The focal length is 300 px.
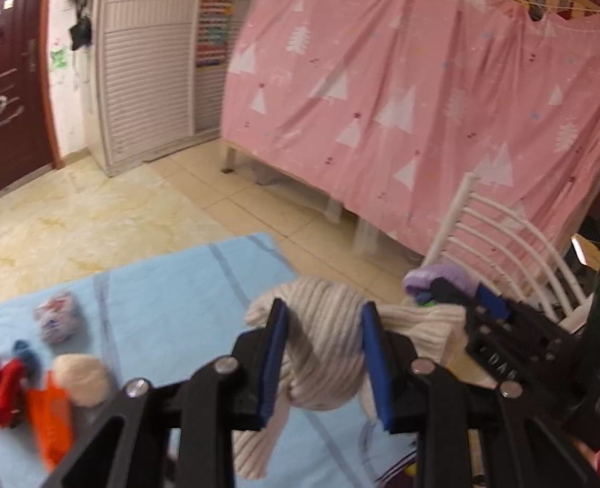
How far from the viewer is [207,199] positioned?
175.8 centimetres

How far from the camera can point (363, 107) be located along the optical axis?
126.8 centimetres

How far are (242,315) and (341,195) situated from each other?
3.941 feet

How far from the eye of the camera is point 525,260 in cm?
99.1

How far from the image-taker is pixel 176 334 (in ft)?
0.947

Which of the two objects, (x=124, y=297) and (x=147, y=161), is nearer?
(x=124, y=297)

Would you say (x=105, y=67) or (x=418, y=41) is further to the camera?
(x=105, y=67)

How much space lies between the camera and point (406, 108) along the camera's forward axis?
115.8 cm

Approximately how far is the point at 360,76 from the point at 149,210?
4.496 ft

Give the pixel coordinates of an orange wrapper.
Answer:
[51, 419]

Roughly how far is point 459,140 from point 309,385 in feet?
4.304

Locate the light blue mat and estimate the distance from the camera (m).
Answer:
(150, 303), 0.311 m

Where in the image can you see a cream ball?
(83,378)

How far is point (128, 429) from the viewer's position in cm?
5.1

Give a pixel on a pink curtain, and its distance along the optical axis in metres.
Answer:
(416, 80), 1.085 metres

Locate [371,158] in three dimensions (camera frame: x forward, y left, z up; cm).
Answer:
(131.1, -32.9, 39.5)

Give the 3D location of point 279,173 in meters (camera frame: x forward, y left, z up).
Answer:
(1.938, 0.141, 0.465)

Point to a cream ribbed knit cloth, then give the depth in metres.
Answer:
(319, 351), 0.106 metres

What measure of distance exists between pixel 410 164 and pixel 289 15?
104.5cm

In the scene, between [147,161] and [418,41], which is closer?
[418,41]

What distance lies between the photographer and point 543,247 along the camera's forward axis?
2.983 feet

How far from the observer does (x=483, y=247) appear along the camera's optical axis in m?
1.076

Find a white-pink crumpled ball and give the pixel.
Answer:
[57, 317]
